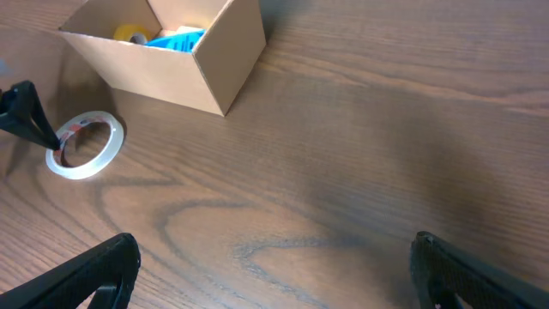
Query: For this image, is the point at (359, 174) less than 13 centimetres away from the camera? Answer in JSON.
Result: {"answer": false}
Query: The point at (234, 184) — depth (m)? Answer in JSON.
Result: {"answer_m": 0.294}
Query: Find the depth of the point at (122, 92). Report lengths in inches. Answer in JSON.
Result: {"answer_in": 15.4}
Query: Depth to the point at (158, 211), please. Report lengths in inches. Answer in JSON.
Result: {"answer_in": 11.5}
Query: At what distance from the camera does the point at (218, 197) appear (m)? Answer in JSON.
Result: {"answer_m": 0.290}
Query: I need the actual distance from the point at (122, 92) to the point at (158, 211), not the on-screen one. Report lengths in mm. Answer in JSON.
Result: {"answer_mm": 199}
